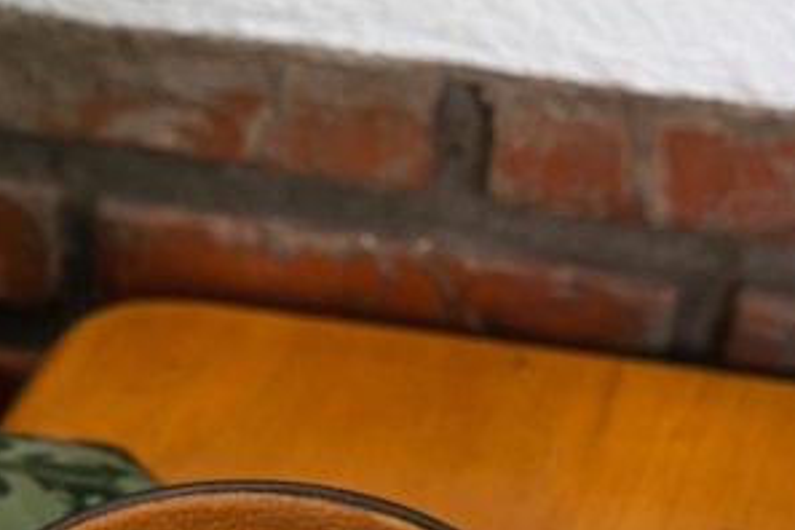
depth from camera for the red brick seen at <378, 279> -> 81.2 centimeters.
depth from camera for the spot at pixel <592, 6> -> 74.2 centimeters.
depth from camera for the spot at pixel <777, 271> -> 77.9 centimeters.
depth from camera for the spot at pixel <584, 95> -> 76.2 centimeters.
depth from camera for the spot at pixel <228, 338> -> 77.8 centimeters.
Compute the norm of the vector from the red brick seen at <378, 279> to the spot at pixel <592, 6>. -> 10.4 centimeters.
